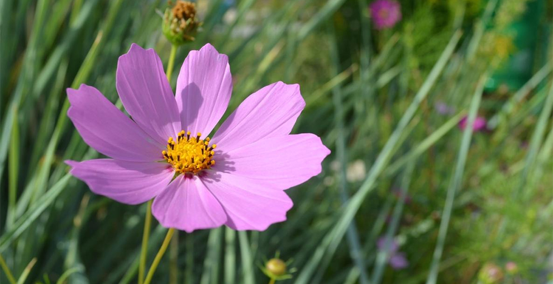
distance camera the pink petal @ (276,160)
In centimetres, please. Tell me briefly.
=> Around 23.5 cm.
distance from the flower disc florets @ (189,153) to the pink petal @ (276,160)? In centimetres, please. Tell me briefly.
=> 2.9 cm or so.
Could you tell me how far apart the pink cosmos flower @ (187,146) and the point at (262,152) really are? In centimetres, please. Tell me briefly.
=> About 2.5 cm.
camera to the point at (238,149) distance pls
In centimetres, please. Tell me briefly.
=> 24.9 cm or so.
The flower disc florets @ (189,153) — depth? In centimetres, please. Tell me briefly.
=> Approximately 24.9 cm.
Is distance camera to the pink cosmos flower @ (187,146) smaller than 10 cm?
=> No.
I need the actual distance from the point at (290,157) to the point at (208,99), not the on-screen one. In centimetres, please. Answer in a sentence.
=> They're about 3.5 cm apart.
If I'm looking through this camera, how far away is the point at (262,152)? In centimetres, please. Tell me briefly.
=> Estimated at 24.1 cm.
